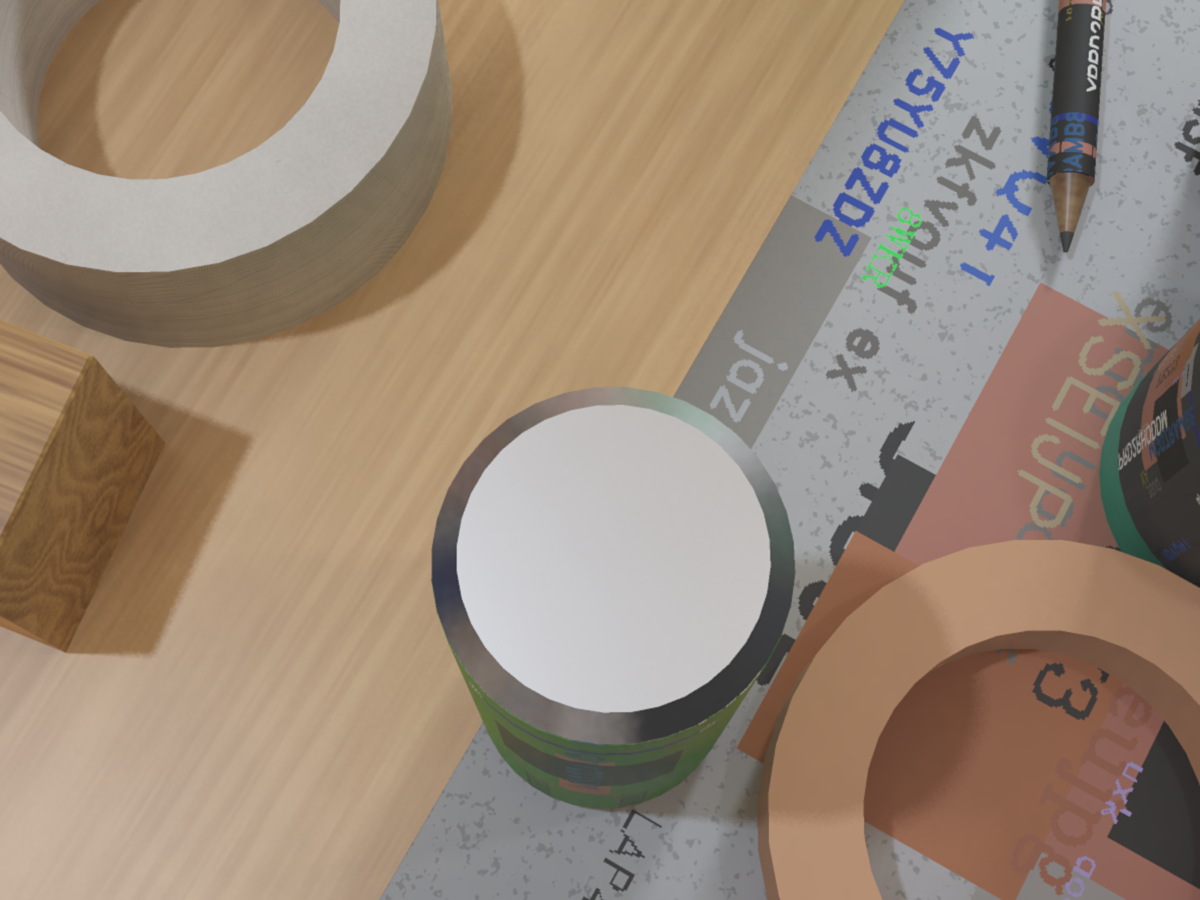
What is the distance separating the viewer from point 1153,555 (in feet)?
1.275

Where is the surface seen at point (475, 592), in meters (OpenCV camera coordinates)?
(-0.018, 0.020, 0.264)

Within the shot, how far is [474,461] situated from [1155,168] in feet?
0.734

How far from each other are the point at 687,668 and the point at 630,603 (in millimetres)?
12

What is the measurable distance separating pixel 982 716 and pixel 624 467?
0.157 metres

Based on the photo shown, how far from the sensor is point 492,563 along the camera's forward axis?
26.5cm

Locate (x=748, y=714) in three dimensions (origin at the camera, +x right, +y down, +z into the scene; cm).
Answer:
(3.2, 5.6, 39.4)

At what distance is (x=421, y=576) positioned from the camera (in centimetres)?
40.1

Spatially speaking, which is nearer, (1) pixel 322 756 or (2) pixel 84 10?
(1) pixel 322 756

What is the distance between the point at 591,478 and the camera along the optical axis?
26.8cm

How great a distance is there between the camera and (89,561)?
38.8cm

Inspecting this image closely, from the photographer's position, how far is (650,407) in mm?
272

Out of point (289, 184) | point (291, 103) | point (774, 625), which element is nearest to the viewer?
point (774, 625)

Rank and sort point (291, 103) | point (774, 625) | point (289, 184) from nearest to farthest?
point (774, 625)
point (289, 184)
point (291, 103)

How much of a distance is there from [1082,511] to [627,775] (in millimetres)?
145

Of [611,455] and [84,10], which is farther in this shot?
[84,10]

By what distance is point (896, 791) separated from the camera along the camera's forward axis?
1.279 feet

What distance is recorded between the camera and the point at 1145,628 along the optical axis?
0.375m

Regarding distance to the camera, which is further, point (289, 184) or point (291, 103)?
point (291, 103)

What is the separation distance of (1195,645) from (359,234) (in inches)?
7.56

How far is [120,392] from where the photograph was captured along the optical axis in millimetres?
368

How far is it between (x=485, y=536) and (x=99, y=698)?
16.1 centimetres

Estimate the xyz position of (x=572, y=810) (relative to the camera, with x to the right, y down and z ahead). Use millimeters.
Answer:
(-6, 76, 388)
